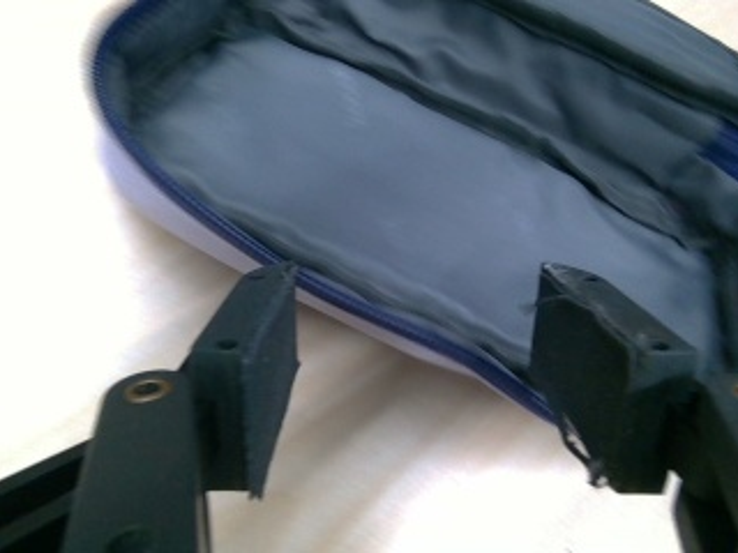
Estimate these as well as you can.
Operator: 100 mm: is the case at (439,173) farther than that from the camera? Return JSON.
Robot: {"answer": true}
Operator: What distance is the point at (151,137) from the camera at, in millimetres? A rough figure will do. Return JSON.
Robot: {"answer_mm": 172}
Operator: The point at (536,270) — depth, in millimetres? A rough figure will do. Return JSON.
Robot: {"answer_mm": 182}
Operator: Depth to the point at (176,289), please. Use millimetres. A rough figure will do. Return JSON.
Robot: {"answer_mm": 154}
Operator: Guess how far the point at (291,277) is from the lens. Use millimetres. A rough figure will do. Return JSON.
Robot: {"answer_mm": 96}
